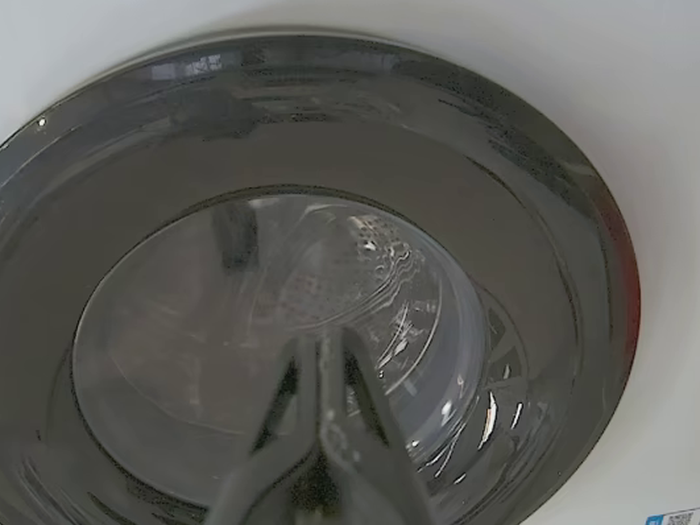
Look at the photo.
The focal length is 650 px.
What is the distance between the camera and the spot at pixel (385, 145)?

34.3 cm

the depth at the spot at pixel (414, 203)?

36.8 cm

Camera distance of the spot at pixel (87, 29)?

32.3 cm

need distance the spot at pixel (87, 29) to the spot at pixel (169, 160)

8.0 cm

i need the depth for the spot at pixel (169, 160)

33.5 cm

How far is the spot at pixel (525, 203) from where the picture was taken?

37.1 cm

does the spot at pixel (397, 197) sit further than 20 cm away from the lens
Reply YES or NO.

YES

how far away is the spot at pixel (671, 7) from the camera in this shot

35.3 cm

